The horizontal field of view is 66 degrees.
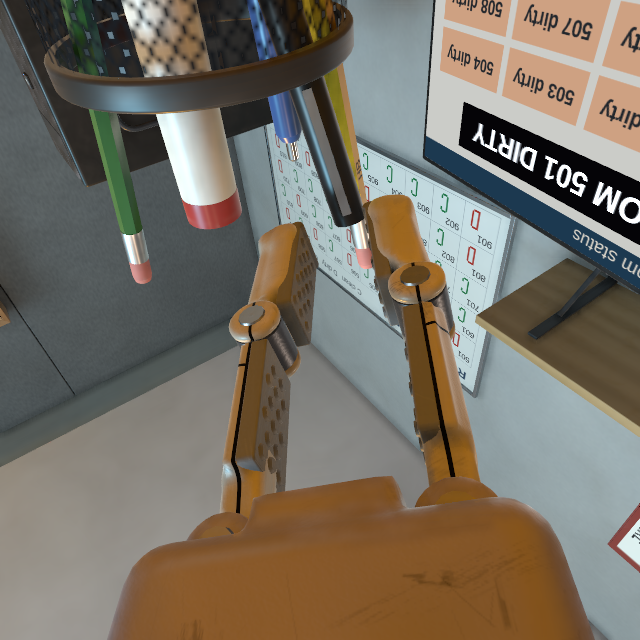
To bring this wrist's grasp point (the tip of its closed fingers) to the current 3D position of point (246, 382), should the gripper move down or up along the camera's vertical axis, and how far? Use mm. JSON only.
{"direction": "down", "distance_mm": 26}

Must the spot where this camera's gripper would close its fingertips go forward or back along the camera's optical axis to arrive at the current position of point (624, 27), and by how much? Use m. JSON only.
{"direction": "forward", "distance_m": 0.308}

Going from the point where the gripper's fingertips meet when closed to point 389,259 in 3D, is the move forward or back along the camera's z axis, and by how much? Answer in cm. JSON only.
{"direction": "back", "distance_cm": 1.8}

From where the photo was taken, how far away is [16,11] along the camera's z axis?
23.51 inches

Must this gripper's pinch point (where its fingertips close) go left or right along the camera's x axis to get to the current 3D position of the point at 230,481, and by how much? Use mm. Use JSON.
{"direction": "left", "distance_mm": 20}

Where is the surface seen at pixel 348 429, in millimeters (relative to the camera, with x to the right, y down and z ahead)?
(124, 475, 2144)

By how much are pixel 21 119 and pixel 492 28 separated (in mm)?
1684

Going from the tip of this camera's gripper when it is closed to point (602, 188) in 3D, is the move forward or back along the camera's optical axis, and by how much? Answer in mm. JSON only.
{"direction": "forward", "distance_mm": 386}

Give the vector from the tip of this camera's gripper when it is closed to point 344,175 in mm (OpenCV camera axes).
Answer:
(1, -26, 7)

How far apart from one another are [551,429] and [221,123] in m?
1.374

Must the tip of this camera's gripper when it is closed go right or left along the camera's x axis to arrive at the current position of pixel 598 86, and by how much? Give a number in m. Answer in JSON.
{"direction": "right", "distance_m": 0.264}

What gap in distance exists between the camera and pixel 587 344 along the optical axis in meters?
0.848

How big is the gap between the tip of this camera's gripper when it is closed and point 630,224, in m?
0.492

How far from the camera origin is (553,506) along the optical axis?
145.0 centimetres

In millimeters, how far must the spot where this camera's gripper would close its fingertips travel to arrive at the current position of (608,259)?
519

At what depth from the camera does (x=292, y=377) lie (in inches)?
93.69

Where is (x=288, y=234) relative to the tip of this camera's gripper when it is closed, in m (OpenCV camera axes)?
(-0.014, -0.009, 0.003)

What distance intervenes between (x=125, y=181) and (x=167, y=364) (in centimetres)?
248.1

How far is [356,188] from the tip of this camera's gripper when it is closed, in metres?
0.027

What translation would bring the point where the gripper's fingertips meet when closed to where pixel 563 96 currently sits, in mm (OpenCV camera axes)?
(249, -220, 388)
